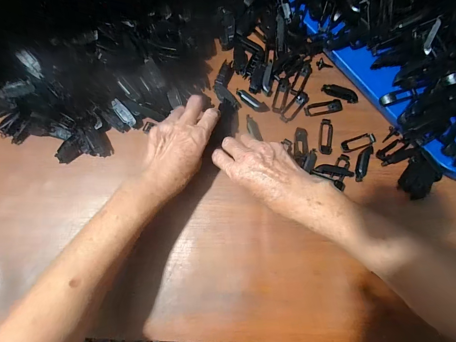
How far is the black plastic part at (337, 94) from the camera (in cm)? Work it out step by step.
Edges: (322, 85), (358, 99)
Actual size ≈ 6.0 cm
Size in pixels = √((358 - 322)² + (99 - 85)²) = 39 px
Focal length ≈ 240 px
Distance = focal length · actual size / size in pixels = 240 · 6.0 / 39 = 36.9 cm
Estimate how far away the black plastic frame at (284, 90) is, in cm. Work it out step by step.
Edges: (286, 77), (276, 113)
Actual size ≈ 5.9 cm
Size in pixels = √((286 - 276)² + (113 - 77)²) = 37 px
Distance = focal length · actual size / size in pixels = 240 · 5.9 / 37 = 38.3 cm
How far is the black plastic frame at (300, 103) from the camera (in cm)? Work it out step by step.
Edges: (305, 92), (283, 121)
Actual size ≈ 5.8 cm
Size in pixels = √((305 - 283)² + (121 - 92)²) = 36 px
Distance = focal length · actual size / size in pixels = 240 · 5.8 / 36 = 38.7 cm
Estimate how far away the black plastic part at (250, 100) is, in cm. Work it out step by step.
Edges: (236, 90), (268, 111)
Actual size ≈ 5.9 cm
Size in pixels = √((268 - 236)² + (111 - 90)²) = 38 px
Distance = focal length · actual size / size in pixels = 240 · 5.9 / 38 = 37.3 cm
